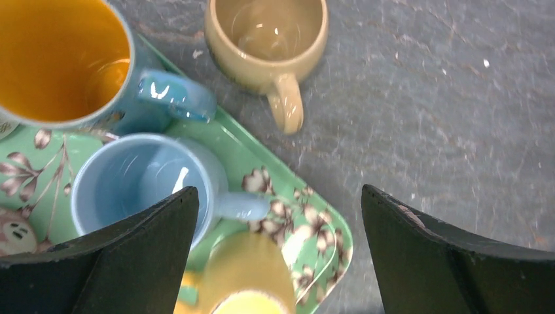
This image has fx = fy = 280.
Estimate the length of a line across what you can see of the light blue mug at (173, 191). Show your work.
True size ≈ 13.0 cm
Opposite edges: (75, 179), (269, 203)
Size in pixels = √((269 − 75)² + (203 − 179)²) = 195 px
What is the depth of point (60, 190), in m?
0.257
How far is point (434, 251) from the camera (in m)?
0.077
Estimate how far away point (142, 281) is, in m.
0.089
